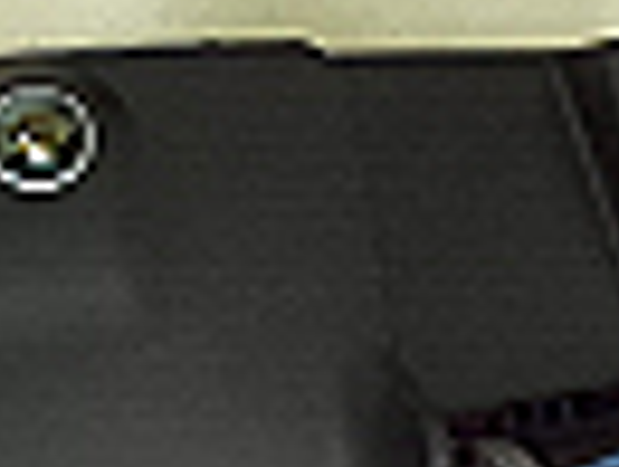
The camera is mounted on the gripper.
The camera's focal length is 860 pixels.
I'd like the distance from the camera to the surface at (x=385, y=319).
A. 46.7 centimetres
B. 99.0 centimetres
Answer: A
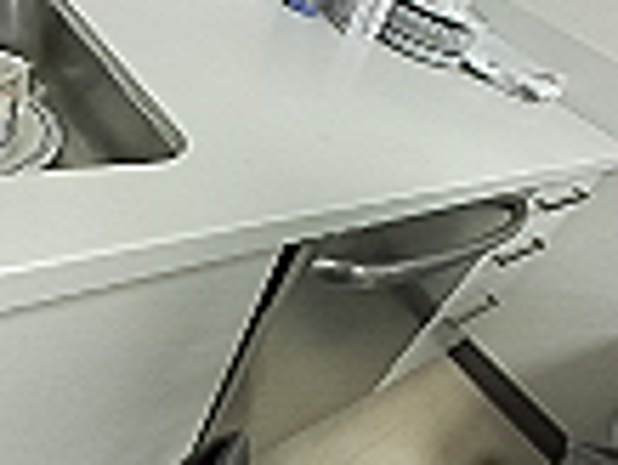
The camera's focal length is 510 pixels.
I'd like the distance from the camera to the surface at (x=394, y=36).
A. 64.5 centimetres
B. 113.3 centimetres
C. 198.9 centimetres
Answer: B
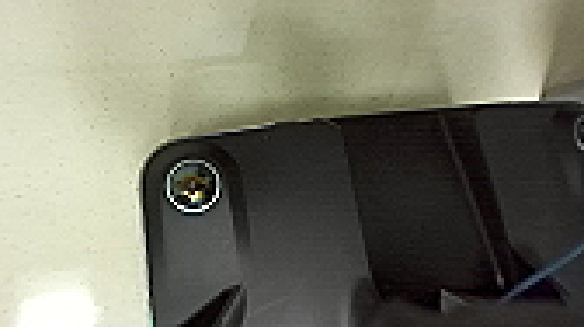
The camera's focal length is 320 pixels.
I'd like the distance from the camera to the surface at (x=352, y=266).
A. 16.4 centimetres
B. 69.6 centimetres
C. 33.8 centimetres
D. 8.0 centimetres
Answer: C
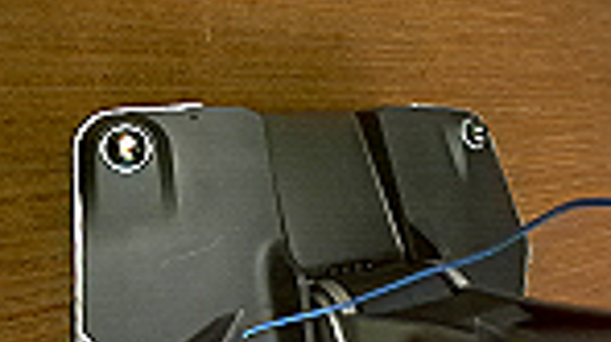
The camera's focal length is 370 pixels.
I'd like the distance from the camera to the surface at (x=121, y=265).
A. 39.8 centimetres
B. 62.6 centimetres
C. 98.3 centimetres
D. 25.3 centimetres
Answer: A
